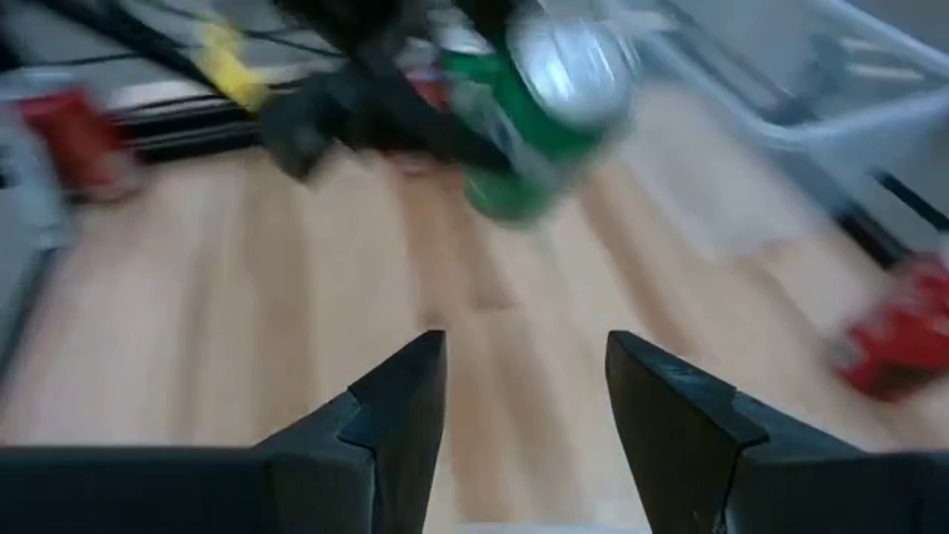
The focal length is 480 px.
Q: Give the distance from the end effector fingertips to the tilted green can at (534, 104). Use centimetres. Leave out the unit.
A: 12.1
